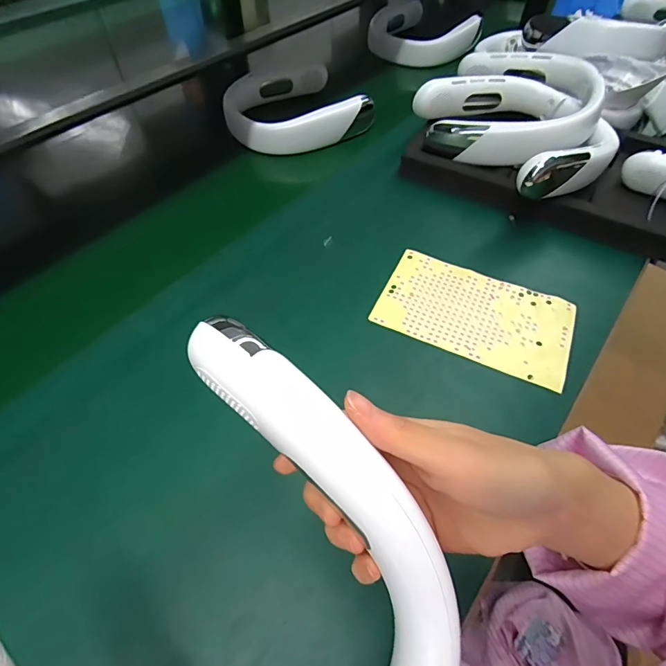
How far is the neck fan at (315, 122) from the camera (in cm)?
64.1
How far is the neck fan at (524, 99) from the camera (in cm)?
53.8
